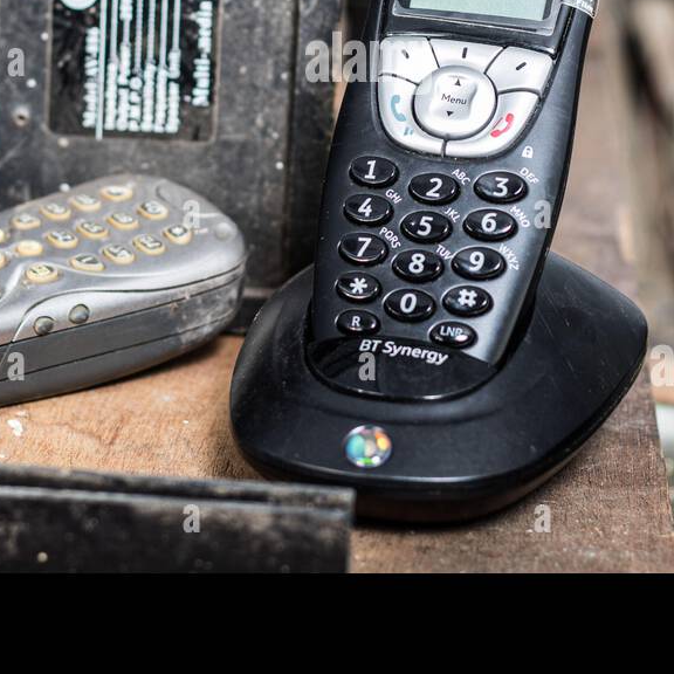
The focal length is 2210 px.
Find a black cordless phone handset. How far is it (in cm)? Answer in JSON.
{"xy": [465, 91], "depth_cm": 54.2}
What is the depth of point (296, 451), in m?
0.490
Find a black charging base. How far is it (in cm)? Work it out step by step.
Location: (448, 428)
Edges: (238, 438), (637, 377)
Size in the image = √((637 - 238)² + (438 - 377)²) = 404 px
Physical size ≈ 9.1 cm
Depth = focal length × physical size / size in the image = 2210 × 9.1 / 404 = 49.8 cm
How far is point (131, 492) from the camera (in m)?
0.470
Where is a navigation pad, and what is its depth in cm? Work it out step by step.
Location: (458, 94)
Edges: (378, 91), (541, 94)
Size in the image = √((541 - 378)² + (94 - 91)²) = 163 px
Physical size ≈ 4.0 cm
Depth = focal length × physical size / size in the image = 2210 × 4.0 / 163 = 54.2 cm
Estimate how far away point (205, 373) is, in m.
0.575
